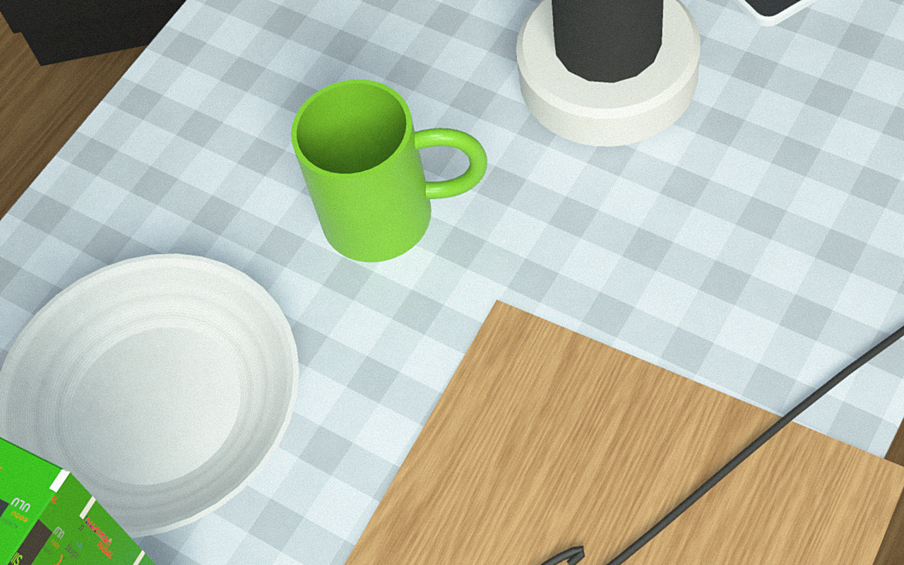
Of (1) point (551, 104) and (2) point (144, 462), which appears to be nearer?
(2) point (144, 462)

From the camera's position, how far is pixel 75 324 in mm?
763

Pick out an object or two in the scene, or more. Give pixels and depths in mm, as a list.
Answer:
- mug [381, 193]: 725 mm

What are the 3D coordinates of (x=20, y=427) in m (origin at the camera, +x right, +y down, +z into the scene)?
(-0.232, 0.078, 0.732)

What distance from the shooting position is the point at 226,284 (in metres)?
0.760

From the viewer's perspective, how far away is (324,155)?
77.4 cm

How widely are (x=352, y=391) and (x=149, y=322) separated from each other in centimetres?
12.6

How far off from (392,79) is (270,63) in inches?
3.17

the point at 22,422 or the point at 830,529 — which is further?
the point at 22,422

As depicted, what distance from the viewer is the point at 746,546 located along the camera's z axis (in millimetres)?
673

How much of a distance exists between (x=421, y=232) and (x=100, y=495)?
22.9cm

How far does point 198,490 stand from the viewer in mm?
707

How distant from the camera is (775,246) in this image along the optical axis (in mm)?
757

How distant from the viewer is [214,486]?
70.4 centimetres

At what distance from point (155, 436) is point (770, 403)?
1.075ft

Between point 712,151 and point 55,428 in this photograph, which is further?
point 712,151

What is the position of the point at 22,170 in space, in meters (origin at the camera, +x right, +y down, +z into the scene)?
(-0.518, -0.135, 1.639)

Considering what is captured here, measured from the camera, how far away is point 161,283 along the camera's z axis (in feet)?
2.523
